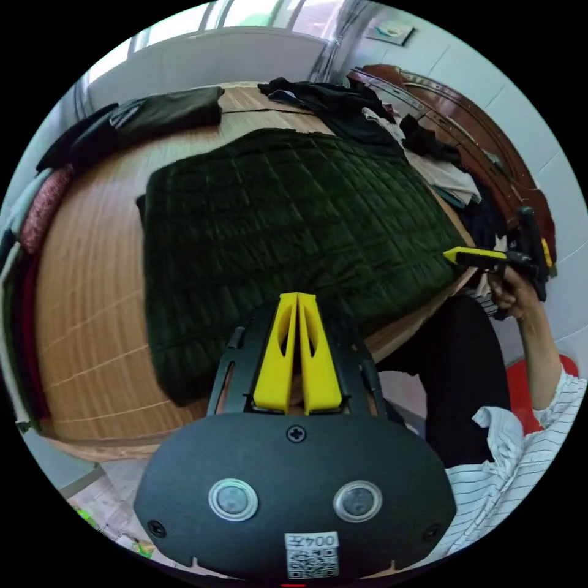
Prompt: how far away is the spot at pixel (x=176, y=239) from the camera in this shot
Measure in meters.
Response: ~0.17 metres

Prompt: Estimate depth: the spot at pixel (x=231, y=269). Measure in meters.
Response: ~0.19 metres

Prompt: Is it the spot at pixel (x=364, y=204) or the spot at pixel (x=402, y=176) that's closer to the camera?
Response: the spot at pixel (x=364, y=204)

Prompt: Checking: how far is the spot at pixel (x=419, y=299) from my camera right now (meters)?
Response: ~0.25 metres

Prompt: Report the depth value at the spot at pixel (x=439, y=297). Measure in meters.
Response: ~0.30 metres

